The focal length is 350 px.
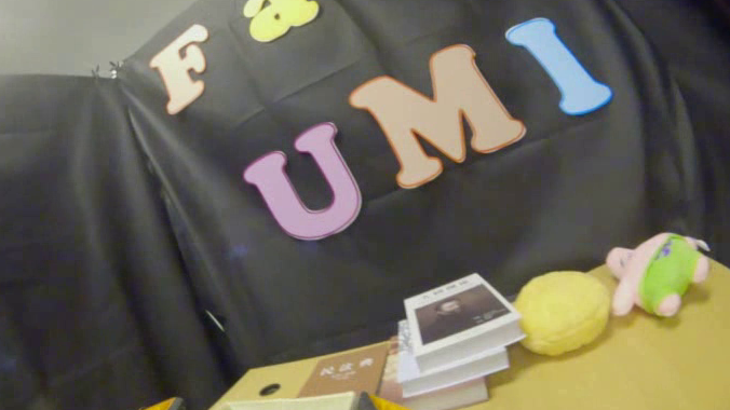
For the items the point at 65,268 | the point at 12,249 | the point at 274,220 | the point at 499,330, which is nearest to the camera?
the point at 499,330

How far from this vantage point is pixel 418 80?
36.77 inches

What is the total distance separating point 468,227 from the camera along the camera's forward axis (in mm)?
943

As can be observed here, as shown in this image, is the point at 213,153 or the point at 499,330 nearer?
the point at 499,330

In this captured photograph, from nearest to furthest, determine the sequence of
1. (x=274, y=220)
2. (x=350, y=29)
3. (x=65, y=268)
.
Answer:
(x=65, y=268)
(x=350, y=29)
(x=274, y=220)

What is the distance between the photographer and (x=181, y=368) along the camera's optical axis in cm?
91.6

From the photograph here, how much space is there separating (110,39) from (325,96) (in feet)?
3.634

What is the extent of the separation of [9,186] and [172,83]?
779 millimetres

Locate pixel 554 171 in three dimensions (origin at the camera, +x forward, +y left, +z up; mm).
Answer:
(848, -511, 124)

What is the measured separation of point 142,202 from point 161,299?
16.25 inches

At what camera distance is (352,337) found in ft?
3.483

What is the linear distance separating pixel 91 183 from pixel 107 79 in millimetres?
686

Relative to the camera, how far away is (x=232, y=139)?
113.9 cm

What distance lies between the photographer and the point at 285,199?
1100mm

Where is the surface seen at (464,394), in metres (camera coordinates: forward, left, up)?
(0.452, -0.171, -0.312)

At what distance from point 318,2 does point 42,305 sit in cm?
131.7

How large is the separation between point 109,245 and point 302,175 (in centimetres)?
67.3

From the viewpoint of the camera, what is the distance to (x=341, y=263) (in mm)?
1060

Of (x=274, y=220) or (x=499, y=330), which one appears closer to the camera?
(x=499, y=330)

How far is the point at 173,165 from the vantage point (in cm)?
118.9

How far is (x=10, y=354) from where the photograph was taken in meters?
0.423

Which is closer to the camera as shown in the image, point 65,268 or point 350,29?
point 65,268

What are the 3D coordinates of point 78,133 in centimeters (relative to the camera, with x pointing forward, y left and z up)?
(96.5, 99.9, 36.5)
